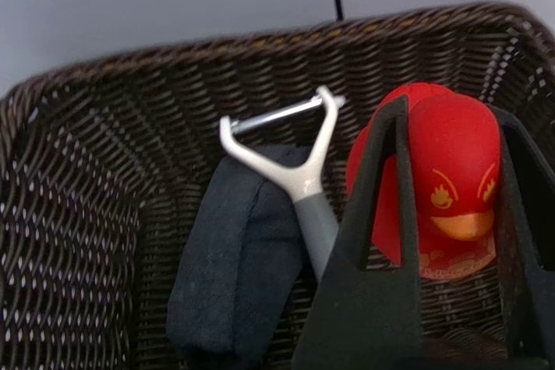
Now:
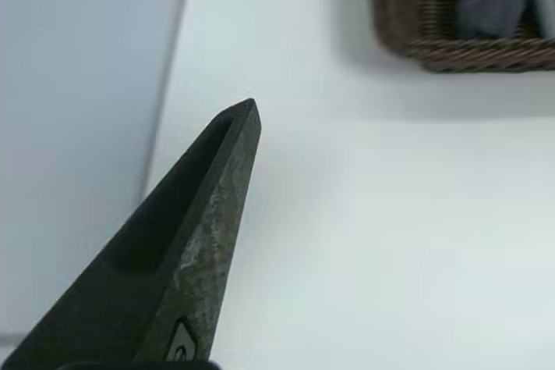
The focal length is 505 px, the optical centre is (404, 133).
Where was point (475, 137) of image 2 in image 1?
out of view
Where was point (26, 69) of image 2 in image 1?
out of view
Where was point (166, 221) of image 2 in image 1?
on the gripper
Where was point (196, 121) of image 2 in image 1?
out of view
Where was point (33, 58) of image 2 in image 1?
out of view
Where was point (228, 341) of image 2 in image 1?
out of view
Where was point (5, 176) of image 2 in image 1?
out of view
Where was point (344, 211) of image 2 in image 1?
out of view
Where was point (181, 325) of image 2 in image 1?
on the gripper
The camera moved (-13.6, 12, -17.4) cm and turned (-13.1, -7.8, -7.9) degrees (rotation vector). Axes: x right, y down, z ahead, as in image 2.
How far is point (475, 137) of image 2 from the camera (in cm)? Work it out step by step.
Match in image 1: out of view, so can't triangulate
Depth ≈ 46.2 cm
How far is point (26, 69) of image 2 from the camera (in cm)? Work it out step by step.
Match in image 1: out of view, so can't triangulate
Depth ≈ 33.8 cm
